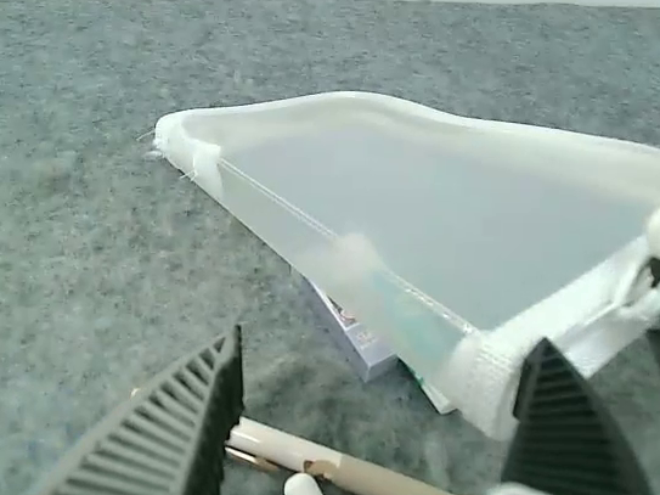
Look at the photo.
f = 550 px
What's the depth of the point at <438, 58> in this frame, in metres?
~0.292 meters

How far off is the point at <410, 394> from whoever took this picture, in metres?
~0.185 meters

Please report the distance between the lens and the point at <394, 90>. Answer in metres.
~0.275 meters

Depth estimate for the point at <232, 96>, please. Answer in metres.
~0.264 meters

